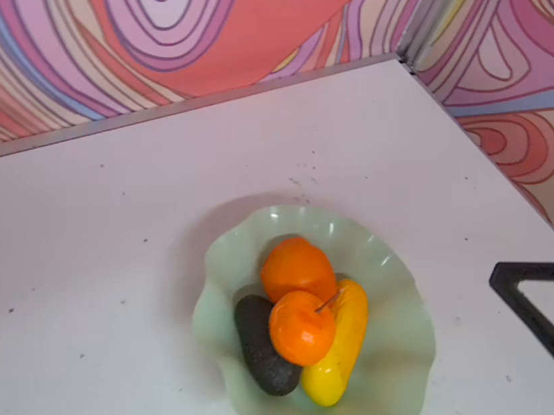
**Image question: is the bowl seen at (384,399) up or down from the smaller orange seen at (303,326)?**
Down

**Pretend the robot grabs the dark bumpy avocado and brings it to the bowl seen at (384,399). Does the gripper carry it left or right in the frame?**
Right

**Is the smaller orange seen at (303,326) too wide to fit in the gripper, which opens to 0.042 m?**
Yes

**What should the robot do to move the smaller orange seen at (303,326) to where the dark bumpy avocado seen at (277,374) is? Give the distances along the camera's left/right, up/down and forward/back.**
Left 0.02 m / down 0.04 m / forward 0.02 m

